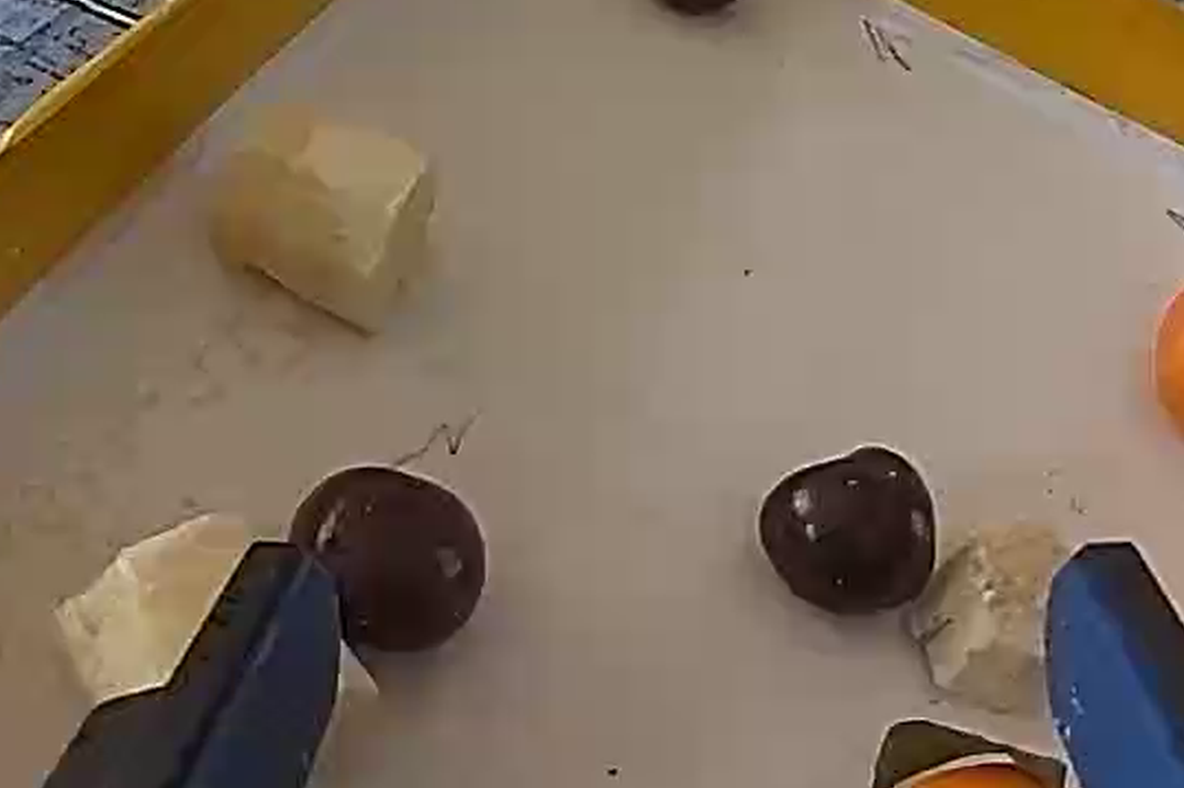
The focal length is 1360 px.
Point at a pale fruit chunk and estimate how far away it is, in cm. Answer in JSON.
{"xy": [317, 205], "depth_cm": 21.7}
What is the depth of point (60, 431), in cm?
19.6
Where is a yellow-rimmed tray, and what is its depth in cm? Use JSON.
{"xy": [1086, 75], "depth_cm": 33.8}
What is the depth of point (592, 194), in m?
0.271
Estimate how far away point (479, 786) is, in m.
0.182
